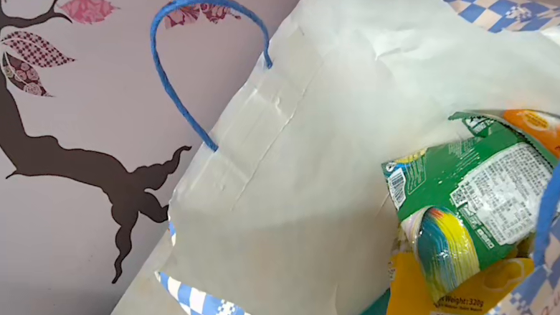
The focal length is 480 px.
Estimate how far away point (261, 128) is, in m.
0.370
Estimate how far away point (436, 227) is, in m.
0.393
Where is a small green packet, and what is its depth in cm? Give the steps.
Position in the image: (465, 186)
Endpoints: (405, 234), (545, 154)
Size in the image = √((545 - 405)² + (234 - 154)²) = 161 px
Physical size ≈ 12.4 cm
Distance from the camera = focal length · physical size / size in the image = 480 · 12.4 / 161 = 37.0 cm
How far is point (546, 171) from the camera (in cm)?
35.4
